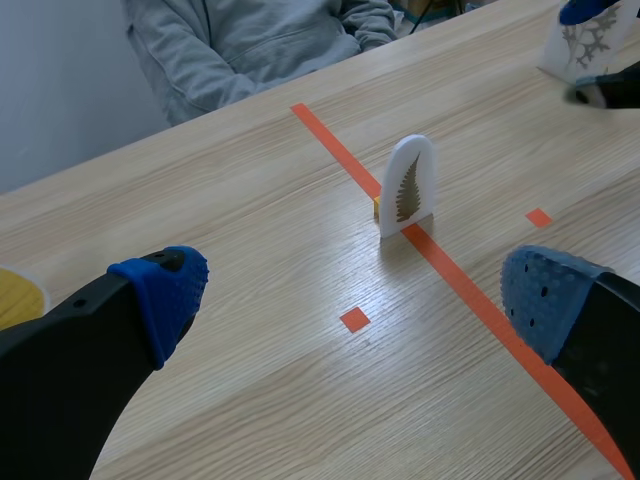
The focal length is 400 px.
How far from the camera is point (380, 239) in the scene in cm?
40.0

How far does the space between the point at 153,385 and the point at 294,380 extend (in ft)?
0.399

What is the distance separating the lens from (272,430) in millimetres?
301

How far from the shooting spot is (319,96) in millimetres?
563

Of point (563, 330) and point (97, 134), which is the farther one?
point (97, 134)

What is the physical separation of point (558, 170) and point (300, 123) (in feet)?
1.044

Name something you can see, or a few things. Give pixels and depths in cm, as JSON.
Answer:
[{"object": "grey leaf", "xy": [579, 45], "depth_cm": 49.0}]

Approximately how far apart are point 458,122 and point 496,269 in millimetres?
224

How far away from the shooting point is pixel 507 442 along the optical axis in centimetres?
28.0

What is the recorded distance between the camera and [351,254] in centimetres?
39.2

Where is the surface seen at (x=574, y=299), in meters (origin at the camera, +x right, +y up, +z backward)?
(0.055, -0.011, -0.084)

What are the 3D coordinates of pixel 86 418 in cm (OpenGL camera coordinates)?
(-4.3, -3.1, -7.1)

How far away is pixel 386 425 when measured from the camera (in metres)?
0.295

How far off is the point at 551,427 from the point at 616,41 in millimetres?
444

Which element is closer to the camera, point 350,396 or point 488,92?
point 350,396

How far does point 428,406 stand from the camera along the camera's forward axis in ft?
0.985

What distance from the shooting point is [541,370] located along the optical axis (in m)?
0.307

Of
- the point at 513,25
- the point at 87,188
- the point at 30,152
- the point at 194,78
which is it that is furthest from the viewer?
the point at 30,152
